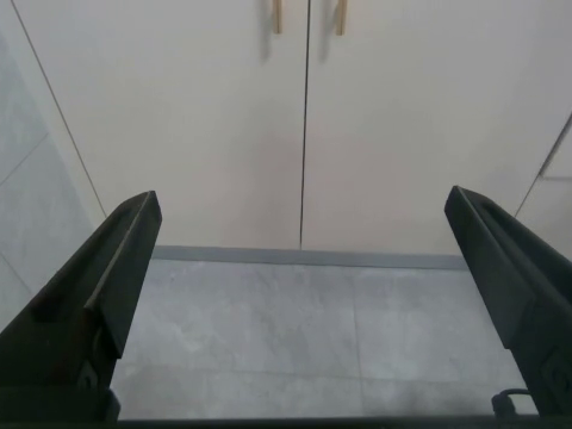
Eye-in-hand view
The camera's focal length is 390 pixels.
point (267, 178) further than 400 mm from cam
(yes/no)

Yes

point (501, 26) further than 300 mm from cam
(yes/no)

Yes

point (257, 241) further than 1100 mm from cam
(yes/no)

No

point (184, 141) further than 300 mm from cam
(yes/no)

Yes

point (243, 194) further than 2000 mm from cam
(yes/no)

No

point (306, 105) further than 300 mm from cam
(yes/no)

Yes

